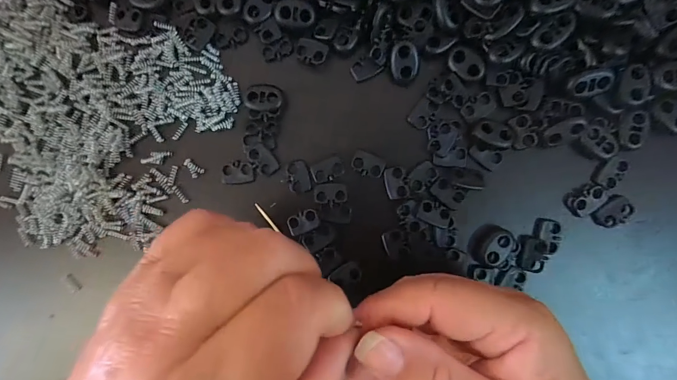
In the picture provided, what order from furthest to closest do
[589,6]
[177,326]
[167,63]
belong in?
1. [167,63]
2. [589,6]
3. [177,326]

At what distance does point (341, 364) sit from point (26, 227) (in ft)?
0.645

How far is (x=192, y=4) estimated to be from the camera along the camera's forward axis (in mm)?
189

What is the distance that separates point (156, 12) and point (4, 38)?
8.3 centimetres

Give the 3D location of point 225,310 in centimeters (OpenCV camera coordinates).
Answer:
(-3.2, 3.4, 9.9)

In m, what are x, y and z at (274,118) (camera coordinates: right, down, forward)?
(-0.035, -0.039, 0.188)

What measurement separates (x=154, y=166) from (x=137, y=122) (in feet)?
0.084

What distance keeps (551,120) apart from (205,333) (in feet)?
0.595

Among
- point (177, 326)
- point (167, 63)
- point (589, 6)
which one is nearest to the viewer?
point (177, 326)

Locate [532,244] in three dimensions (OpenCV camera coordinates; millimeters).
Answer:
(103, 29, 185)

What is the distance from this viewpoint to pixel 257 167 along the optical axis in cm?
19.1

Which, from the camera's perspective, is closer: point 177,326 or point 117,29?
point 177,326

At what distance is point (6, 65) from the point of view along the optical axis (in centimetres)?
19.4

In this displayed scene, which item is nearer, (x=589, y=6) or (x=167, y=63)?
(x=589, y=6)

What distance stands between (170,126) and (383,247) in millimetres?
135

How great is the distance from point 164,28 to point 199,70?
0.030 metres

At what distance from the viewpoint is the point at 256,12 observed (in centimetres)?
18.3

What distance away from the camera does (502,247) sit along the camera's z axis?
0.184 meters

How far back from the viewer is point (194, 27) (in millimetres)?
190

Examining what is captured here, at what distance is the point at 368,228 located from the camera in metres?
0.191

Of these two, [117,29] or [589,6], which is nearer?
[589,6]

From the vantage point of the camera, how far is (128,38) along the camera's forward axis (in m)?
0.192

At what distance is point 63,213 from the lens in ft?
0.637
